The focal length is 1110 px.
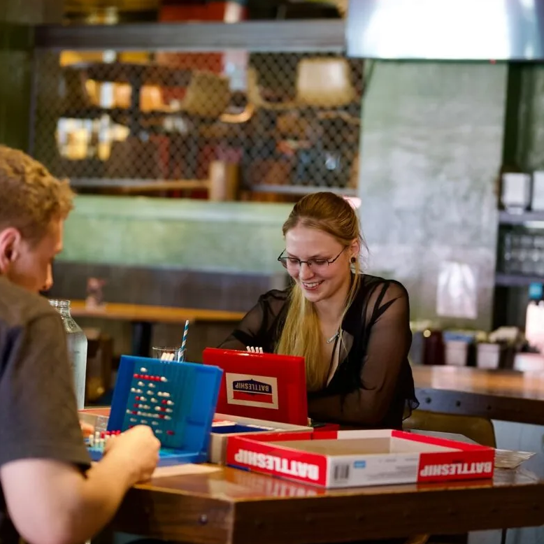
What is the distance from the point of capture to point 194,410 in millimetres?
2184

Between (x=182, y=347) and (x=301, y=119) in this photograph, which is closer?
(x=182, y=347)

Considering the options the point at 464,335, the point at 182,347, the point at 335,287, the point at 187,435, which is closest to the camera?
the point at 187,435

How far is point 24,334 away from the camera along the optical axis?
173cm

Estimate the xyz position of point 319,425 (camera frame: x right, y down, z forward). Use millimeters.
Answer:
(117, 381, 2757)

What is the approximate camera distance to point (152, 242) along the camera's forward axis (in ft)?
23.8

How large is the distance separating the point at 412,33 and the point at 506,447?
3.09 metres

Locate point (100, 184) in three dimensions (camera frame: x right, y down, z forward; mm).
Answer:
(-1170, -598, 7567)

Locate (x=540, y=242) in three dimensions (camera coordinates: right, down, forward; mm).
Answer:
(1513, -163, 6319)

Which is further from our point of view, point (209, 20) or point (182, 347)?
point (209, 20)

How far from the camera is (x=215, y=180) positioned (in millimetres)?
7219

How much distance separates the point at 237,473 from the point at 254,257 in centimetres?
497

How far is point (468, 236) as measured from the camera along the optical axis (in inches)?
250

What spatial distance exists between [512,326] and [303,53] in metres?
2.22

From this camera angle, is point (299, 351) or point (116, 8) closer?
point (299, 351)

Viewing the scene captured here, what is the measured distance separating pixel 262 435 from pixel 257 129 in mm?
5400

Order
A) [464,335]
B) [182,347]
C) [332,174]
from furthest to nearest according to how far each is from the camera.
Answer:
[332,174], [464,335], [182,347]

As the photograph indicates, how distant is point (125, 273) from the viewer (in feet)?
23.7

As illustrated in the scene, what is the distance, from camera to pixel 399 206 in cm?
649

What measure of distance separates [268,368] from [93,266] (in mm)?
4870

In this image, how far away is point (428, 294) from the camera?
6.42m

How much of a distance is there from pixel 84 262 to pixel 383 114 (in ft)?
7.27

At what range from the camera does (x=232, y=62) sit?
25.2ft
